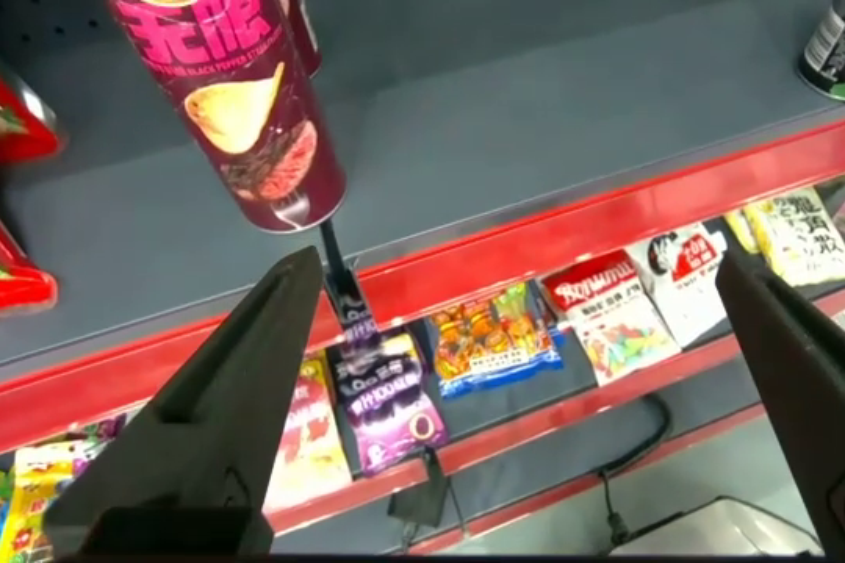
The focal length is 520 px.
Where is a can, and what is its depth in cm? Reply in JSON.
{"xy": [215, 44], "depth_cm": 20.4}
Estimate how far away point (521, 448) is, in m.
1.015
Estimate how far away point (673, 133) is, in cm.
32.8
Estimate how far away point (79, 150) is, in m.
0.343
